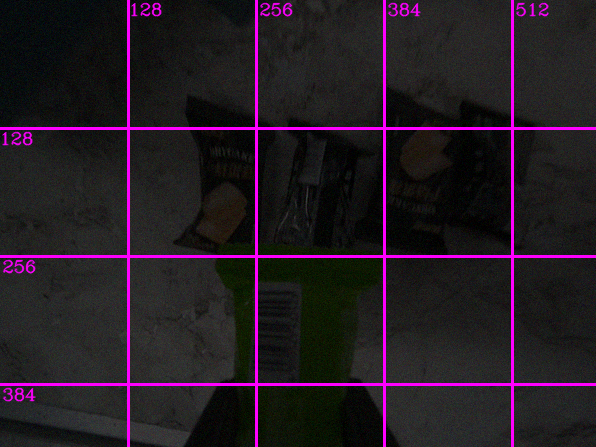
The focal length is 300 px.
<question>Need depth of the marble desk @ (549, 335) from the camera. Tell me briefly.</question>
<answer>Close to 20.2cm.</answer>
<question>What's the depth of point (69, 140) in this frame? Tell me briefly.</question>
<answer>Roughly 17.9cm from the viewpoint.</answer>
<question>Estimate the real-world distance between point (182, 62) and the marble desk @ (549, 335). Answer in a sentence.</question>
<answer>That's roughly 28.4cm.</answer>
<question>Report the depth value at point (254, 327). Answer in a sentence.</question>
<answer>I'd say 8.5cm.</answer>
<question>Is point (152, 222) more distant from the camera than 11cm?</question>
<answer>yep</answer>
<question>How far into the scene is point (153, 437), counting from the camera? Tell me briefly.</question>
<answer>Roughly 19.2cm.</answer>
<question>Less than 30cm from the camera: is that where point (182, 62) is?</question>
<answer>yep</answer>
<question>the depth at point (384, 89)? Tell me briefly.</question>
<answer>Depth: 19.7cm.</answer>
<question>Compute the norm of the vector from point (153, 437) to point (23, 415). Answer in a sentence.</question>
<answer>That's roughly 8.8cm.</answer>
